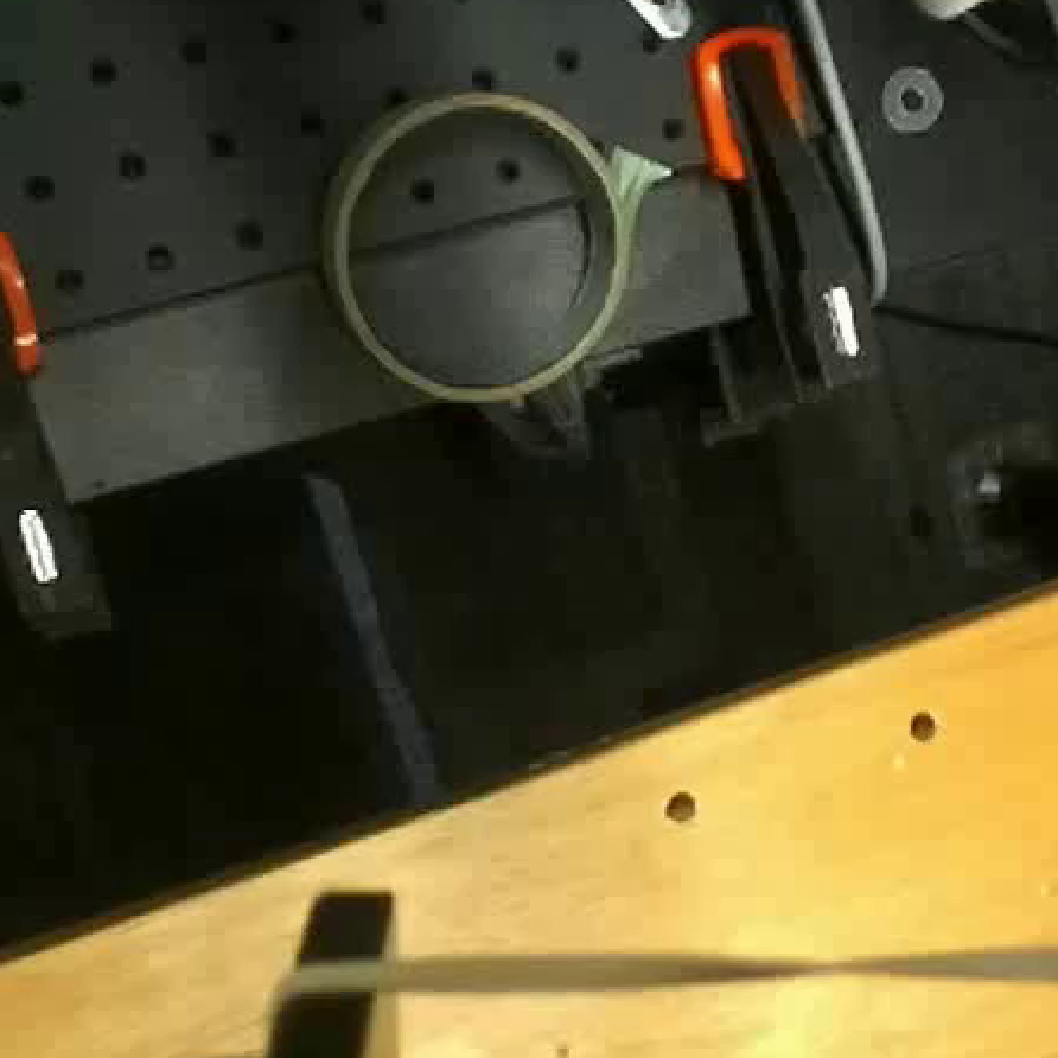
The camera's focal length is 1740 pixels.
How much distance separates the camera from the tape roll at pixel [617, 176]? 51.1 centimetres
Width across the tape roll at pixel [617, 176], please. 9.0 centimetres
